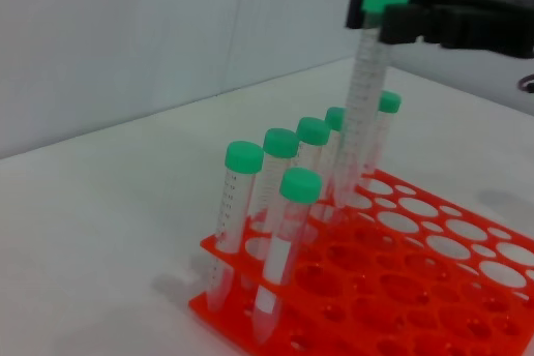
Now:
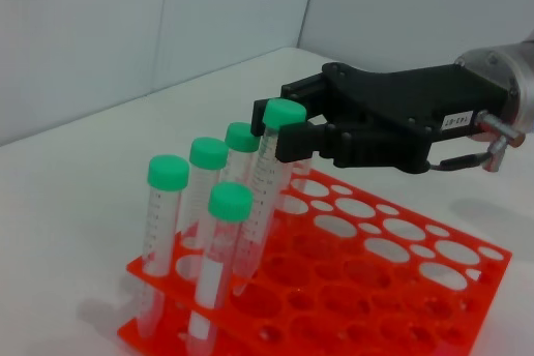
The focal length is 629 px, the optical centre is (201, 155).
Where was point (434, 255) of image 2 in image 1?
[494, 254]
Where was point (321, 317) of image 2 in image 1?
[381, 301]
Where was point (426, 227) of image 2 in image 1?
[489, 229]
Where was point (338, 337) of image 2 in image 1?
[397, 320]
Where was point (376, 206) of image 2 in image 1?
[439, 207]
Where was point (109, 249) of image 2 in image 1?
[180, 232]
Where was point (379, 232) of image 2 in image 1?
[441, 230]
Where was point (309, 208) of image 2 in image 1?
[373, 204]
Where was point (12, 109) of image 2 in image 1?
[95, 101]
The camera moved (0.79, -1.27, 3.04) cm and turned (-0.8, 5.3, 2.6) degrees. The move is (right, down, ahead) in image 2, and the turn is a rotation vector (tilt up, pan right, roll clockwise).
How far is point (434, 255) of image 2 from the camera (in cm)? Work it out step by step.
In image 1: (494, 254)
Lens distortion: small
Without the rotation = (494, 254) rotated by (0.8, -5.3, -2.6) degrees = (429, 230)
Parallax in y = 230 - 255 = -25 px
Pixels from centre = 230 - 155 = 75 px
Depth = (focal length * move down - pixels from centre * move ahead) / parallax = (629 * (-1.27) - 75 * 3.04) / (-25) = (-798.83 - 228) / (-25) = -1026.83 / (-25) = 41.1 cm
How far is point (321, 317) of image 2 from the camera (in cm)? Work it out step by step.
In image 1: (381, 301)
Lens distortion: small
Without the rotation = (381, 301) rotated by (0.8, -5.3, -2.6) degrees = (325, 282)
Parallax in y = 282 - 317 = -35 px
Pixels from centre = 282 - 155 = 127 px
Depth = (focal length * move down - pixels from centre * move ahead) / parallax = (629 * (-1.27) - 127 * 3.04) / (-35) = (-798.83 - 386.08) / (-35) = -1184.91 / (-35) = 33.9 cm
